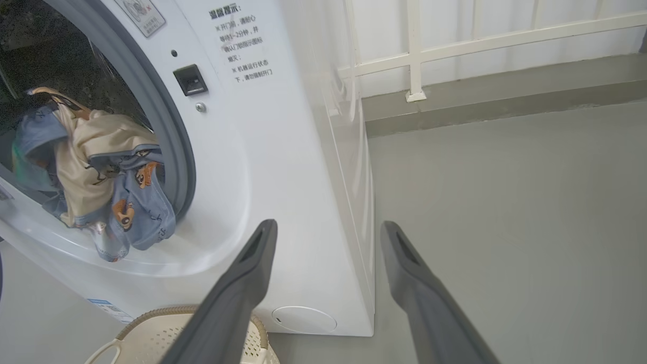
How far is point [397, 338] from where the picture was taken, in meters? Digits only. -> 0.43
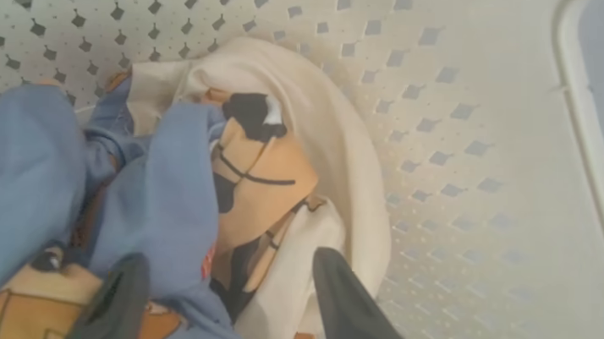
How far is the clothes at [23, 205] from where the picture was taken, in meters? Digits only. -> 0.09
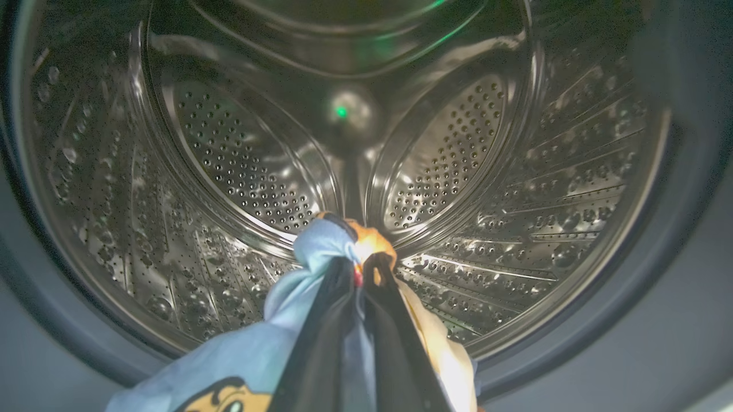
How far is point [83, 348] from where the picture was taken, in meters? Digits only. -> 0.13
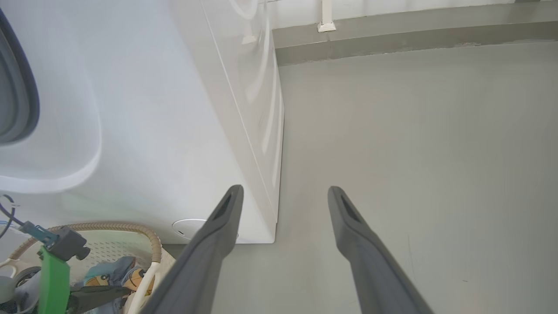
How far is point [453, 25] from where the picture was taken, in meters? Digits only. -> 0.70
